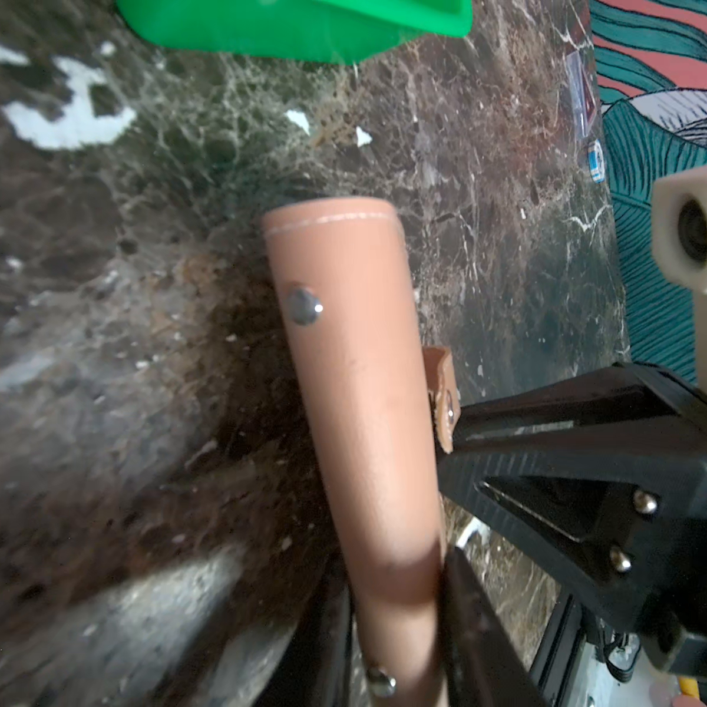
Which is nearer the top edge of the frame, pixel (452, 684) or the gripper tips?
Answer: The gripper tips.
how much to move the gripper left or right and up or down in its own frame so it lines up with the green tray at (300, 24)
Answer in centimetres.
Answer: 2.0 left / 10.7 up
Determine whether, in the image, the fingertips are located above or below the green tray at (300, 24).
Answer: Below.
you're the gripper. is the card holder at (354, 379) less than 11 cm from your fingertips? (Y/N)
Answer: Y.
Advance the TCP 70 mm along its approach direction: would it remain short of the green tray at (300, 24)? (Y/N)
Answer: N.
